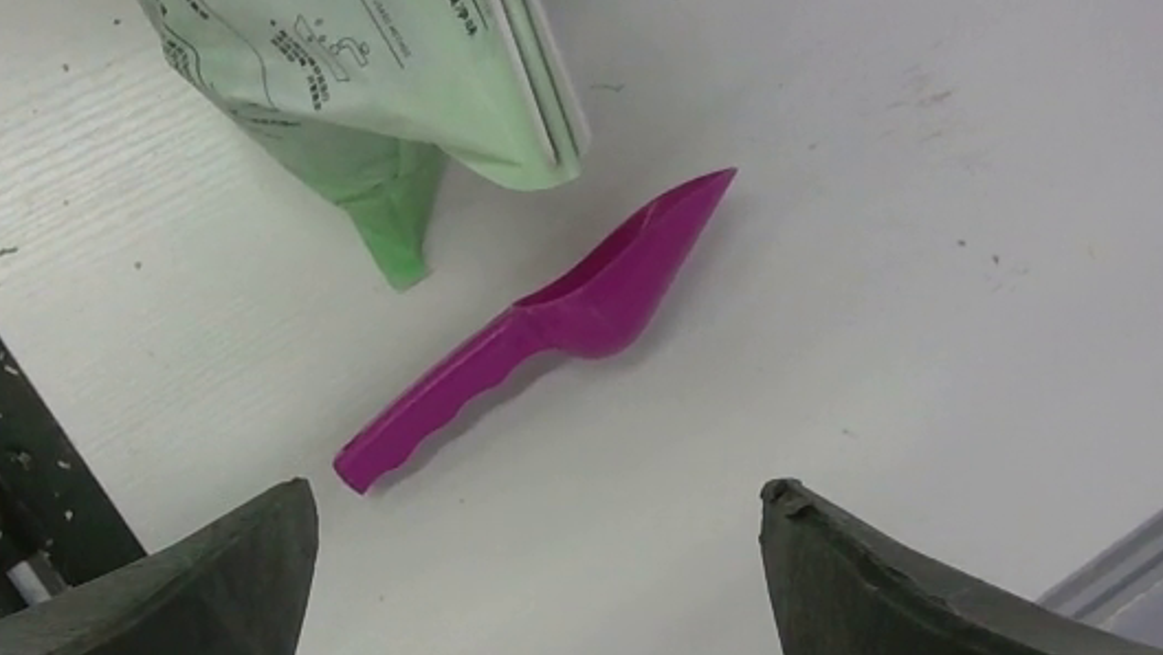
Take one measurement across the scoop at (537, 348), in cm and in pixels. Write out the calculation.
True span ≈ 20.0 cm
Endpoints: (352, 487), (705, 225)
Apparent span = sqrt((705 - 352)^2 + (487 - 225)^2) = 440 px
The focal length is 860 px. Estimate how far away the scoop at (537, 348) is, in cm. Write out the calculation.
Depth = focal length * true span / apparent span = 860 * 20.0 / 440 = 39.1 cm
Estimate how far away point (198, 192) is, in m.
0.396
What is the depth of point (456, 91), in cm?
27.9
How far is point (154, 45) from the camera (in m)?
0.389
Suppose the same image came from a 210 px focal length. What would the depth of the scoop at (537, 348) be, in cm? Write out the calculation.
Depth = focal length * true span / apparent span = 210 * 20.0 / 440 = 9.5 cm
